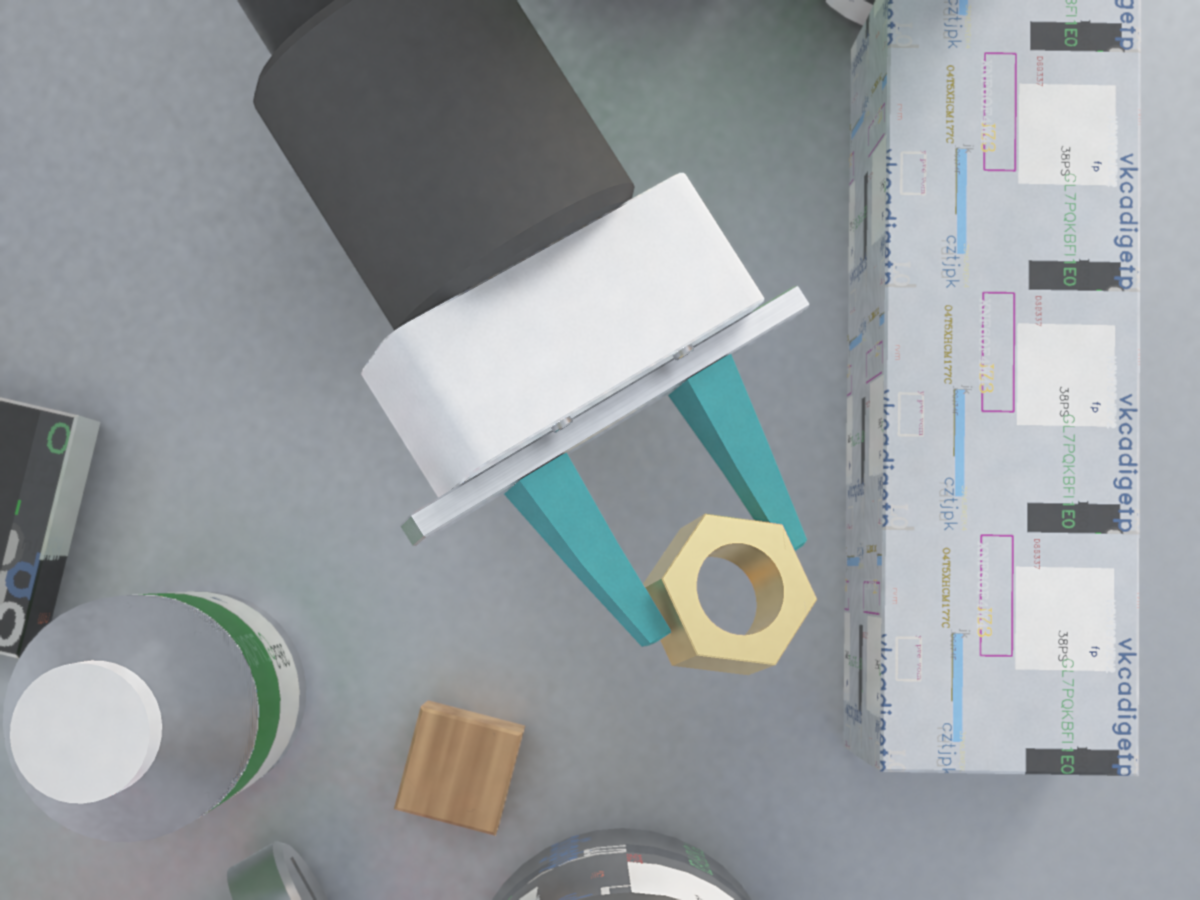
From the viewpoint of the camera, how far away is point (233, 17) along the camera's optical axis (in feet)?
1.977

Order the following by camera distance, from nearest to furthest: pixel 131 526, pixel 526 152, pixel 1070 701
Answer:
pixel 526 152 < pixel 1070 701 < pixel 131 526

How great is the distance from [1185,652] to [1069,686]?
3.60 inches

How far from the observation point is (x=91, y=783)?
17.51 inches

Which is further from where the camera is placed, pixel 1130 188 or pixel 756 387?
pixel 756 387

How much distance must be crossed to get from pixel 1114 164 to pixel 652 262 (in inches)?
5.42

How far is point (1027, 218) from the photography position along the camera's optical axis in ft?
1.719

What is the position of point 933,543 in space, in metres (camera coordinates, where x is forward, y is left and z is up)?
(0.519, -0.084, -0.023)

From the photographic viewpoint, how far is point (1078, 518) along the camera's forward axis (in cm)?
52.0

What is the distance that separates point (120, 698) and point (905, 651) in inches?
7.61

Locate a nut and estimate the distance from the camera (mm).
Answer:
(767, 577), 470 mm

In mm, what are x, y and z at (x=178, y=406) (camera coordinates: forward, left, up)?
(596, 121, 13)

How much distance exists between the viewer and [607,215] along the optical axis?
1.515ft

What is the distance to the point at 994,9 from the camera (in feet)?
1.730

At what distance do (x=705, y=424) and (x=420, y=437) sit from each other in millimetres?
66

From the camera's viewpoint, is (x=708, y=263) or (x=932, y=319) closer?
(x=708, y=263)

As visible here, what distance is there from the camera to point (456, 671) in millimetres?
592

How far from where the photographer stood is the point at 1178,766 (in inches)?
23.29
